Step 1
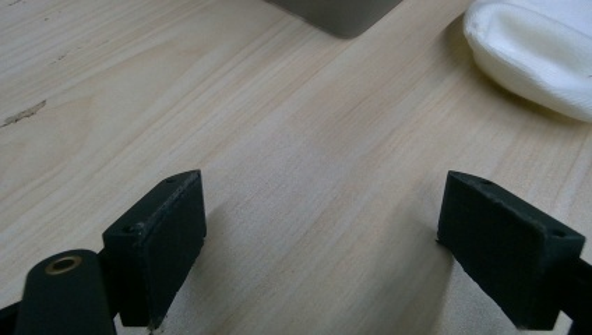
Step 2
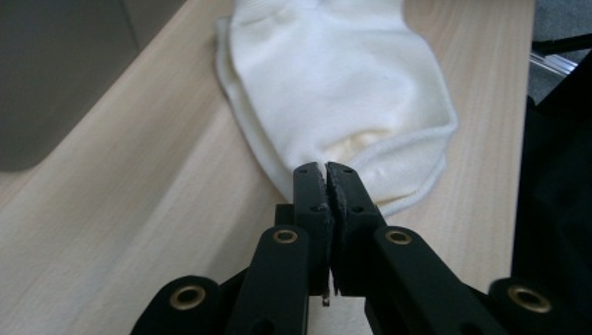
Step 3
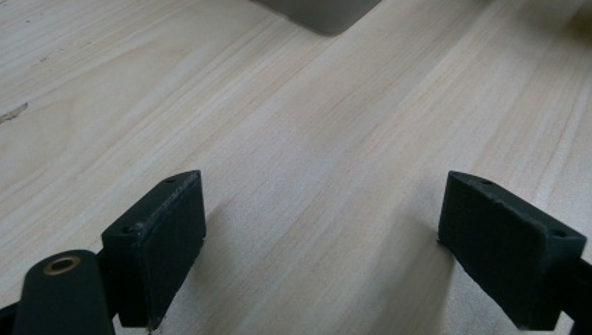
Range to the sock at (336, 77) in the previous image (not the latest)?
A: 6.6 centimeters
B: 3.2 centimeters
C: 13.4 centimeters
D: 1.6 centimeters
C: 13.4 centimeters
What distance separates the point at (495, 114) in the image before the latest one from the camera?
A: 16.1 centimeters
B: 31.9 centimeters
A: 16.1 centimeters
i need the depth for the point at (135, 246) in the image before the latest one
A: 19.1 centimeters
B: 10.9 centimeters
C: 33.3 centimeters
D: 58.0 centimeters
B: 10.9 centimeters
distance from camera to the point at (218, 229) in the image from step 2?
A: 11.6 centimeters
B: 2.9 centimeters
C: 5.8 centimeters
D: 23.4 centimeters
A: 11.6 centimeters
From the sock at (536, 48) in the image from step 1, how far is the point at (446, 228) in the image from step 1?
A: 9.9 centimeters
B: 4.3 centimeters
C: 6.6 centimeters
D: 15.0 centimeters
A: 9.9 centimeters
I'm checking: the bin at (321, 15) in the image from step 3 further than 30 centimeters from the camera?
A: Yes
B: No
B: No
